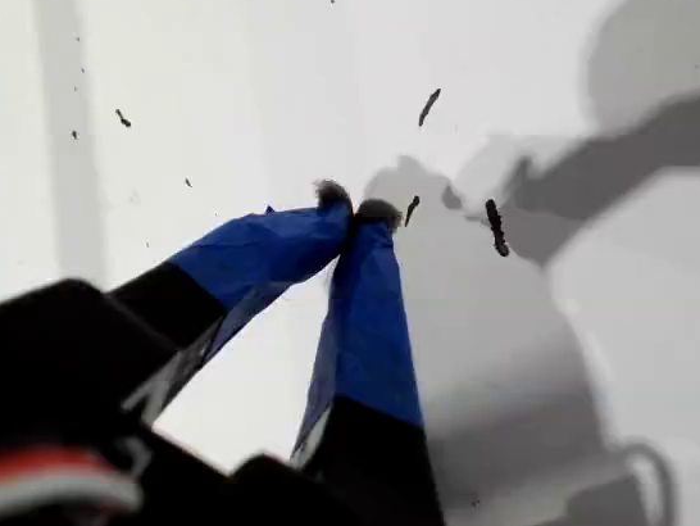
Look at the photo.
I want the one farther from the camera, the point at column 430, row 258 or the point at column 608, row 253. the point at column 430, row 258
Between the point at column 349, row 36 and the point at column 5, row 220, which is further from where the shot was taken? the point at column 5, row 220
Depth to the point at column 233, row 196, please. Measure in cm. about 21.7 centimeters
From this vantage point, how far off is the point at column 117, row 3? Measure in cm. about 23.1 centimeters
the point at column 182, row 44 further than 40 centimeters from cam no
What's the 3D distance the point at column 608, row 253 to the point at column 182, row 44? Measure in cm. about 15.5 centimeters
